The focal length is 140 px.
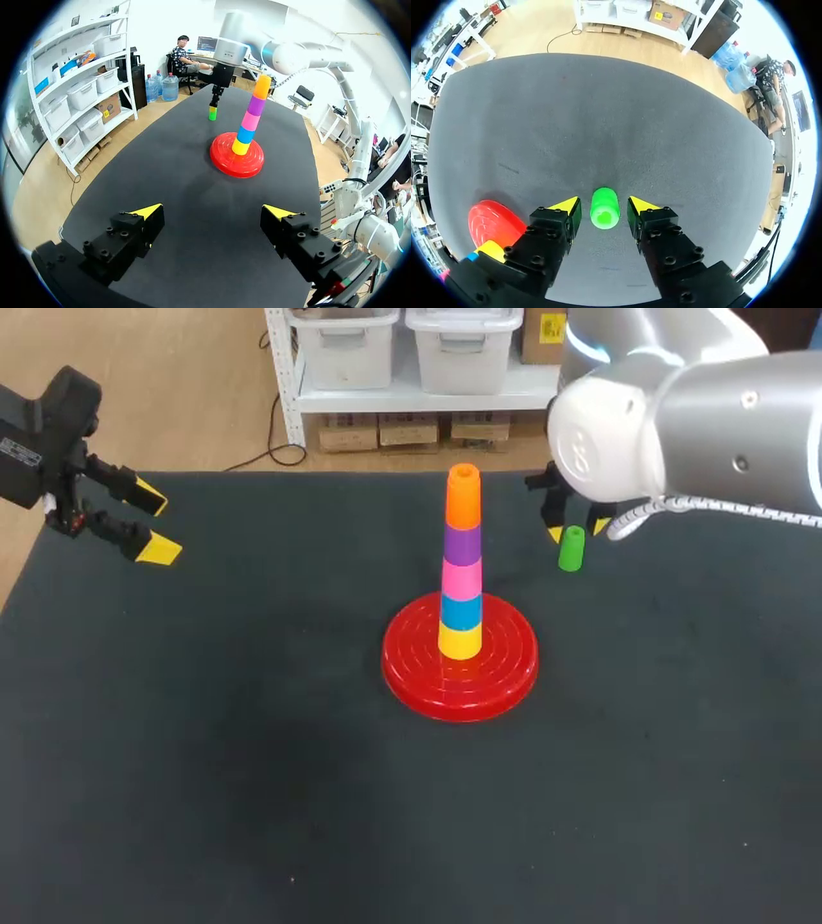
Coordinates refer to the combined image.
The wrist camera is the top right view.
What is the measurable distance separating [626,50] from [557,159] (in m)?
1.209

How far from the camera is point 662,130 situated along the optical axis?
0.514 ft

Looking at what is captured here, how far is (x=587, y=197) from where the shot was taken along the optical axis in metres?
0.148

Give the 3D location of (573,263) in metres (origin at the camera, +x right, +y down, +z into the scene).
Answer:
(-0.050, 0.163, 0.139)

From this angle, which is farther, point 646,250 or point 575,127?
point 575,127

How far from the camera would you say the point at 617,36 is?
3.121 ft

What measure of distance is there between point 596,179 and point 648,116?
0.097 metres

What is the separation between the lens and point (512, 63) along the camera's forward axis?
0.162 meters

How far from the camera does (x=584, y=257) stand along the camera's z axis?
140 mm

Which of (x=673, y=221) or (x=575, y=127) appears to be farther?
(x=575, y=127)

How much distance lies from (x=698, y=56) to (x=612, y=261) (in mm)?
1671

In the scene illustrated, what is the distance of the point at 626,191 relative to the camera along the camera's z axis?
0.150 m

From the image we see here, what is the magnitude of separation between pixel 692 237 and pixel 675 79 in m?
0.242

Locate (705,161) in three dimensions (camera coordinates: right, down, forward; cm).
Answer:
(13.6, 1.7, 15.5)

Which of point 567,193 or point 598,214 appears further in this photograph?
point 567,193

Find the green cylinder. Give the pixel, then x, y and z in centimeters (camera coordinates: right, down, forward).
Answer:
(604,209), at (-0.3, 4.5, 9.6)

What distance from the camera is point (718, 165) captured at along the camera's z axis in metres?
0.155

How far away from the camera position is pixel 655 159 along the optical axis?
154 mm
